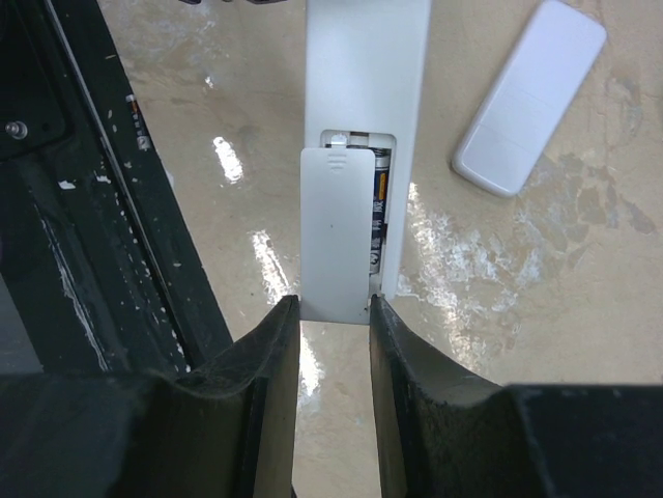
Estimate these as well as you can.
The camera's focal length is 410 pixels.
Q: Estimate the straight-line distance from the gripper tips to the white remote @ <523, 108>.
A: 8.8 inches
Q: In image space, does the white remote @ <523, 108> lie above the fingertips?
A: yes
